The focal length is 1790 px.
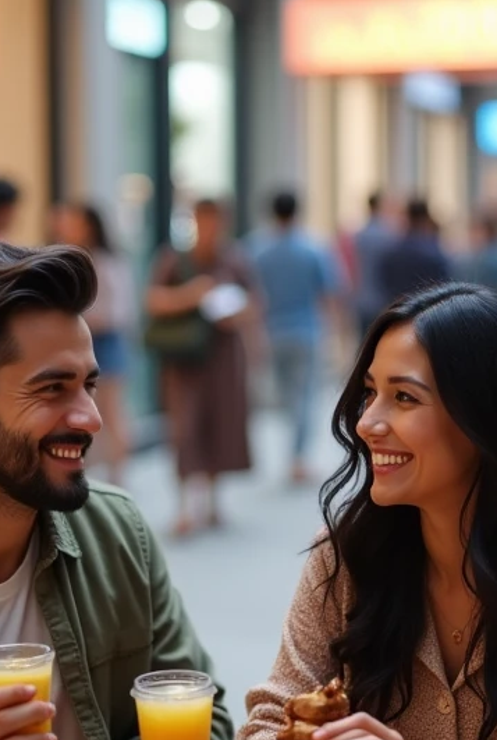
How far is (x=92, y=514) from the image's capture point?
321cm

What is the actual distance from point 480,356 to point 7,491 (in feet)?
2.69

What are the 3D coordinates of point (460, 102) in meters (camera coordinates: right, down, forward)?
(3.82, -4.83, 32.72)

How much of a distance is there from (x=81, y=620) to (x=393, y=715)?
0.56m

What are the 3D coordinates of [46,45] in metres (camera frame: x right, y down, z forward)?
(-1.35, -2.16, 11.97)

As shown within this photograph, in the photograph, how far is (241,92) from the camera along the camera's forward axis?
16846 millimetres

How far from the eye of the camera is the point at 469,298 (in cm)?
298

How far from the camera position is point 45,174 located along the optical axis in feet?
39.2

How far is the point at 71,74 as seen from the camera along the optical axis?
12070 mm

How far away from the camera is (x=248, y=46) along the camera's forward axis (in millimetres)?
16911

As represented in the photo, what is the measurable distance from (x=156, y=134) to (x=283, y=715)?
1176 cm

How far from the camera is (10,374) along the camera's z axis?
3023mm

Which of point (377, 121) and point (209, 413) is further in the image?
point (377, 121)

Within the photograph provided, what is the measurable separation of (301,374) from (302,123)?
236 inches

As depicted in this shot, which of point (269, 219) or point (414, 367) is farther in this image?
point (269, 219)

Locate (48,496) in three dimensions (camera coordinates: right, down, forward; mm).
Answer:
(-335, 212, 2979)

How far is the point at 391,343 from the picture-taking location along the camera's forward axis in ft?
9.81

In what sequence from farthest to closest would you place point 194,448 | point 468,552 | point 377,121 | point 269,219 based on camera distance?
point 377,121 > point 269,219 > point 194,448 > point 468,552

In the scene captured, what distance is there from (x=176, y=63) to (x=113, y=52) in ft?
7.62

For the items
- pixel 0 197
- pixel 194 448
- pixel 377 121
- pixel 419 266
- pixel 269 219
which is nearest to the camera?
pixel 0 197

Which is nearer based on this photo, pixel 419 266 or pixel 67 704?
pixel 67 704

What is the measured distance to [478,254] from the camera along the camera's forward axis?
18.7 metres

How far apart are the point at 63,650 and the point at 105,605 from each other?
0.15 m
